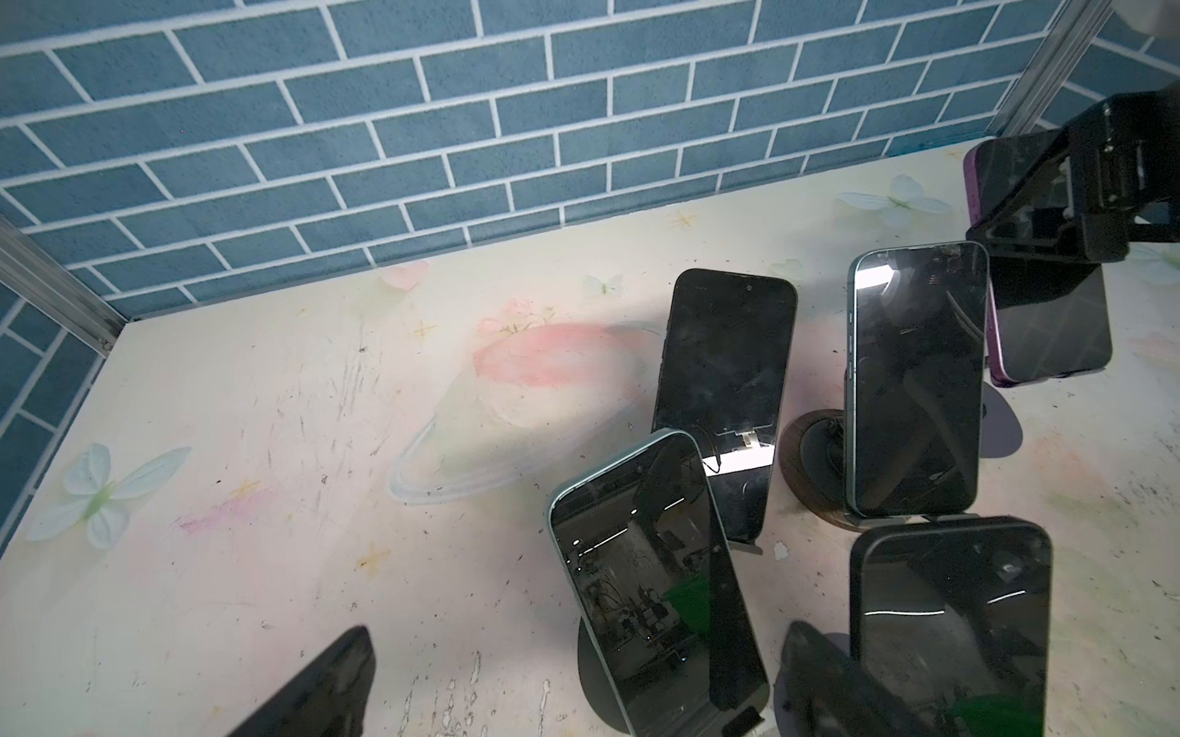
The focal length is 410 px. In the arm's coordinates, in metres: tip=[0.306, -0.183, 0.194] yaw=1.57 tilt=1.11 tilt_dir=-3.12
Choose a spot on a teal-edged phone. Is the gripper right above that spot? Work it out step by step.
Teal-edged phone: at (652, 575)
Where the gripper would land: (583, 701)
Gap right in the image ~ 0.032 m
Gap up in the image ~ 0.035 m
Image right, in the arm's axes = (cos(yaw), sin(yaw)) = (cos(1.57), sin(1.57)) = (0.001, 1.000)
Image up, in the arm's axes = (-sin(yaw), cos(yaw)) = (-1.000, 0.001)
Move = gap right * image right + gap up * image up = 0.032 * (0.001, 1.000) + 0.035 * (-1.000, 0.001) = (-0.035, 0.032) m
Goal = tip + move = (0.306, -0.183) + (-0.035, 0.032) = (0.271, -0.151) m
Distance to move = sqrt((-0.035)**2 + 0.032**2) = 0.047 m
Lined up (within 0.02 m)? 0.047 >= 0.02, so no
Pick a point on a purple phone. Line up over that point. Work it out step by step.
Purple phone: at (1046, 326)
Where the gripper would land: (583, 701)
Gap right in the image ~ 0.294 m
Gap up in the image ~ 0.173 m
Image right, in the arm's axes = (cos(yaw), sin(yaw)) = (cos(1.57), sin(1.57)) = (0.001, 1.000)
Image up, in the arm's axes = (-sin(yaw), cos(yaw)) = (-1.000, 0.001)
Move = gap right * image right + gap up * image up = 0.294 * (0.001, 1.000) + 0.173 * (-1.000, 0.001) = (-0.173, 0.294) m
Goal = tip + move = (0.306, -0.183) + (-0.173, 0.294) = (0.133, 0.111) m
Distance to move = sqrt((-0.173)**2 + 0.294**2) = 0.341 m
Lined up before the move (within 0.02 m)? 0.341 >= 0.02, so no
